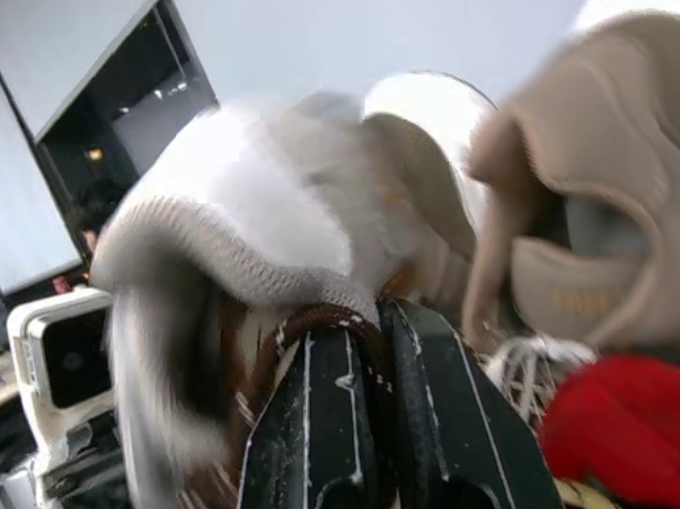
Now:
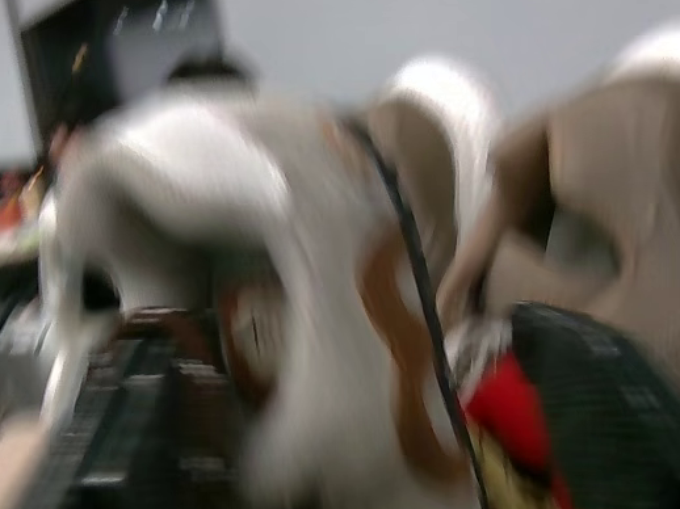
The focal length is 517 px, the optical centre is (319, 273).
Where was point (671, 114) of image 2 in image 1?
[651, 59]
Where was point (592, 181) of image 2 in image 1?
[583, 158]
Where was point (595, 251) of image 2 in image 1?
[618, 231]
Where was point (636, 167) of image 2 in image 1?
[627, 129]
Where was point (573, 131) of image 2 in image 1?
[543, 111]
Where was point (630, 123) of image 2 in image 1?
[606, 84]
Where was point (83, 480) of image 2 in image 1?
on the gripper
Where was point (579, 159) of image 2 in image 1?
[560, 139]
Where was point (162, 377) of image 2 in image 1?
on the gripper
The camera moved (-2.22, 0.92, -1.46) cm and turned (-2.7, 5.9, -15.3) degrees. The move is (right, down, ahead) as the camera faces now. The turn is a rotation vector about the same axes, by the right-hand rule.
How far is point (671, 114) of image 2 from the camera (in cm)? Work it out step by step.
In image 1: (651, 59)
Lens distortion: too large to triangulate
Depth by eye ~ 16.4 cm
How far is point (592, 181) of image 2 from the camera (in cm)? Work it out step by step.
In image 1: (583, 158)
Lens distortion: small
Without the rotation = (583, 158) rotated by (2.7, -5.9, 15.3) degrees = (544, 203)
Shift in x = 544 - 592 = -48 px
Pixels from centre = 544 - 319 = 225 px
Depth = (focal length * move right - pixels from centre * move ahead) / shift = (517 * (-2.22) - 225 * (-1.46)) / (-48) = (-1147.74 - (-328.5)) / (-48) = -819.24 / (-48) = 17.1 cm
